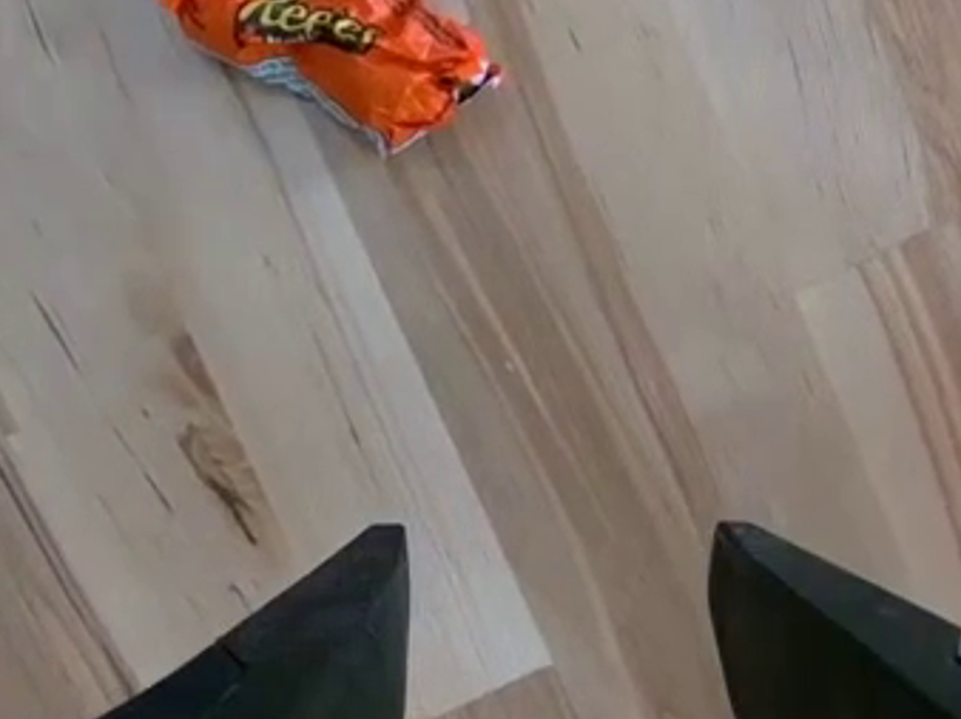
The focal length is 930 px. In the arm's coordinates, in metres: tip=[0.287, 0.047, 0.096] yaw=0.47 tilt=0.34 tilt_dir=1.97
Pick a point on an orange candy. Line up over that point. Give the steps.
Orange candy: at (282, 1)
Going straight down, the gripper lands at: (522, 472)
Error right in the picture ≈ -0.051 m
Error up in the picture ≈ 0.099 m
Picture right, in the arm's axes = (cos(yaw), sin(yaw)) = (cos(0.47), sin(0.47)) = (0.892, 0.453)
Picture up, in the arm's axes = (-sin(yaw), cos(yaw)) = (-0.453, 0.892)
Move = error right · picture right + error up · picture up = -0.051 · (0.892, 0.453) + 0.099 · (-0.453, 0.892) = (-0.090, 0.065) m
New position = tip + move = (0.287, 0.047) + (-0.090, 0.065) = (0.197, 0.112) m
Distance to move = √((-0.090)² + 0.065²) = 0.111 m
Lined up before moving (within 0.02 m)? 0.111 ≥ 0.02, so no
